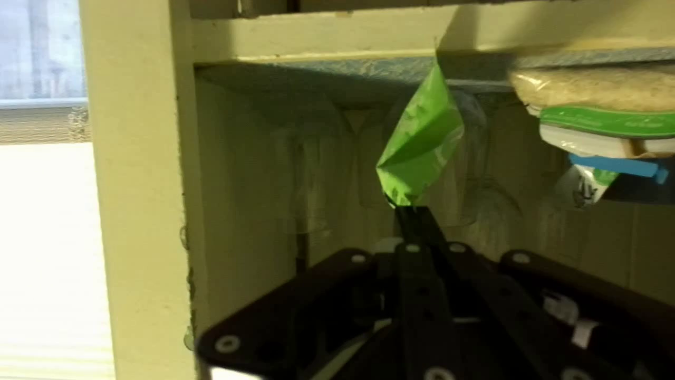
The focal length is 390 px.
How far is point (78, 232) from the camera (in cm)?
55.7
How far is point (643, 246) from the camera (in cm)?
45.9
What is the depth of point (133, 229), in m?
0.20
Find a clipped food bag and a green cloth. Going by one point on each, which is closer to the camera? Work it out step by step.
Clipped food bag: pixel (611, 121), depth ≈ 23.6 cm
Green cloth: pixel (422, 142), depth ≈ 16.4 cm
Compare the depths: 16.4 < 23.6
Closer to the camera: green cloth
